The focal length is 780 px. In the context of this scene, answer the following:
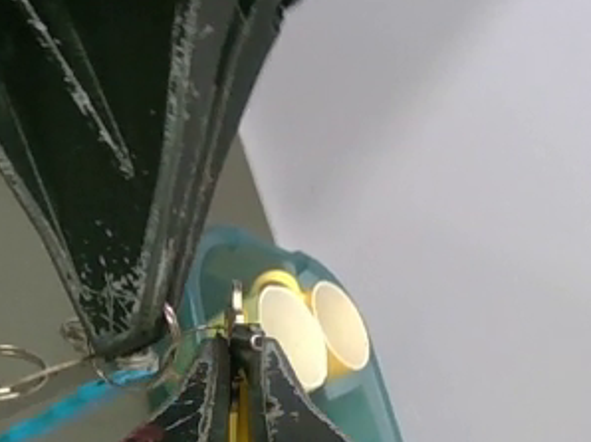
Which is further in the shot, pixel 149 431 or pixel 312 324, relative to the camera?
pixel 312 324

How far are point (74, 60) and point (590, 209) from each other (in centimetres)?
64.4

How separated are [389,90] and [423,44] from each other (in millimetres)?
59

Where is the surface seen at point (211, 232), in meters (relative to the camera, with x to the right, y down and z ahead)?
(-0.068, 0.010, 0.620)

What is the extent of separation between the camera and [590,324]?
0.704m

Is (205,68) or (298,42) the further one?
(298,42)

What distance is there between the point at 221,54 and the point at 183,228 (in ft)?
0.118

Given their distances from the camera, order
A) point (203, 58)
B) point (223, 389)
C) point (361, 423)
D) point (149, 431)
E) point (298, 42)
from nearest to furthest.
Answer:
point (149, 431) → point (223, 389) → point (203, 58) → point (361, 423) → point (298, 42)

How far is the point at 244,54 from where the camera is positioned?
16.0 centimetres

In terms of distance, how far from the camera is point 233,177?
2.827 ft

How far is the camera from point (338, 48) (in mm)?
897

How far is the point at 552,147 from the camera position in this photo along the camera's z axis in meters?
0.747

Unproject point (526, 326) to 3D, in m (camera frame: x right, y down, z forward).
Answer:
(0.216, 0.099, 0.735)

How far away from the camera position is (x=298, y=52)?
36.43 inches

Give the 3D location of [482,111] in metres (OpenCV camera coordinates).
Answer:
(0.187, -0.109, 0.791)

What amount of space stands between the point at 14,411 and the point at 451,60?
554 mm

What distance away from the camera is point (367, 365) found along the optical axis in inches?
28.84

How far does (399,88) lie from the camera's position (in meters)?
0.845

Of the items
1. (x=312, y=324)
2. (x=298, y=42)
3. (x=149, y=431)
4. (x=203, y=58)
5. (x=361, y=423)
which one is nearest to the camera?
(x=149, y=431)

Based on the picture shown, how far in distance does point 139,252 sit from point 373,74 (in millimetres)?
740

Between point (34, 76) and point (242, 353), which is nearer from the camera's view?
point (242, 353)

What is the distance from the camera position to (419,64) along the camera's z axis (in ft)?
2.744

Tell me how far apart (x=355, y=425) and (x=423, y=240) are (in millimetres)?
206
